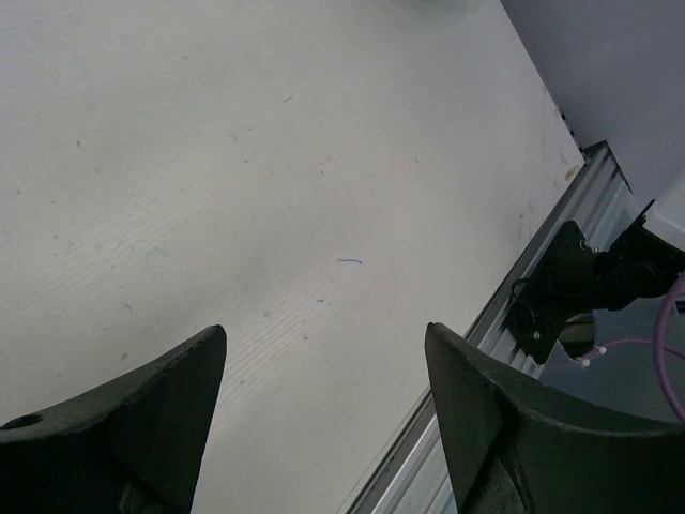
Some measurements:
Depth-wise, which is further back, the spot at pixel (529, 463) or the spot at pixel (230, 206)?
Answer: spot at pixel (230, 206)
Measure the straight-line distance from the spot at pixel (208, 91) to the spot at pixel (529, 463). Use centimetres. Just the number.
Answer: 31.5
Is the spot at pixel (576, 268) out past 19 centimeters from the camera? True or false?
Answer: True.
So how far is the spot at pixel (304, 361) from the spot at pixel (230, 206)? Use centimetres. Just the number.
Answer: 12.6
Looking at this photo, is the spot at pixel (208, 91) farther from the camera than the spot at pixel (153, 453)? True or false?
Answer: True.
